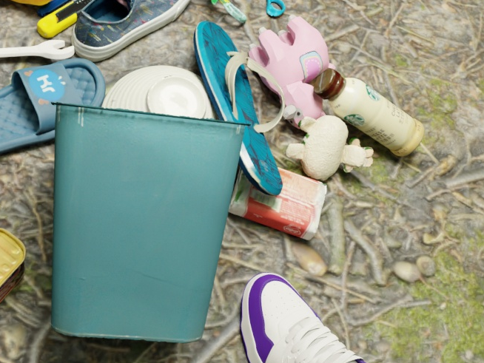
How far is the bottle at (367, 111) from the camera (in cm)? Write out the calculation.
Edges: (316, 76), (419, 145)
Actual size parallel to the image plane ≈ 16.7 cm
Size in pixels = √((419 - 316)² + (145 - 76)²) = 124 px
Focal length ≈ 680 px
Distance = focal length · actual size / size in pixels = 680 · 16.7 / 124 = 91.6 cm
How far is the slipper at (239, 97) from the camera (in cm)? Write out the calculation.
Edges: (210, 21), (267, 194)
Actual size parallel to the image plane ≈ 23.7 cm
Size in pixels = √((267 - 210)² + (194 - 21)²) = 182 px
Distance = focal length · actual size / size in pixels = 680 · 23.7 / 182 = 88.5 cm
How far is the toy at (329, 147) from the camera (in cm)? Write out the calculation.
Edges: (285, 150), (373, 150)
Actual size parallel to the image plane ≈ 11.6 cm
Size in pixels = 373 - 285 = 88 px
Distance = focal length · actual size / size in pixels = 680 · 11.6 / 88 = 89.6 cm
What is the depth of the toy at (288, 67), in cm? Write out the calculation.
Edges: (260, 27), (317, 118)
Actual size parallel to the image plane ≈ 15.2 cm
Size in pixels = √((317 - 260)² + (118 - 27)²) = 107 px
Distance = focal length · actual size / size in pixels = 680 · 15.2 / 107 = 96.6 cm
